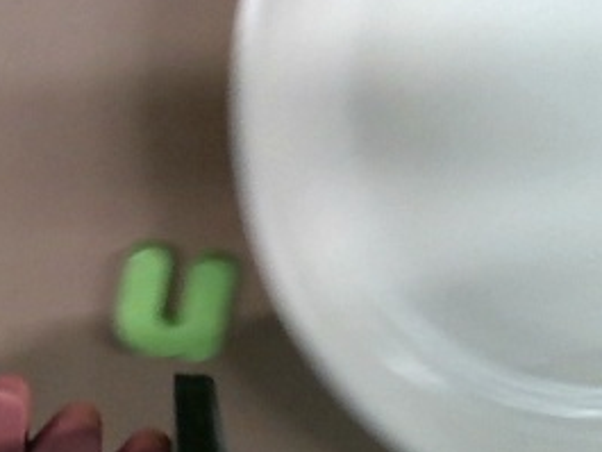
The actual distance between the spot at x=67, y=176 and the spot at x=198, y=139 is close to 31 mm.
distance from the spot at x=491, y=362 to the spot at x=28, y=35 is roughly 129 mm
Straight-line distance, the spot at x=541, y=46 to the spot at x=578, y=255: 50 mm.
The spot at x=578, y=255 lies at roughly 221 mm from the camera.
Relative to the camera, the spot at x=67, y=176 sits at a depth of 191 mm.
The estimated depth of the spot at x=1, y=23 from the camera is 178 mm.
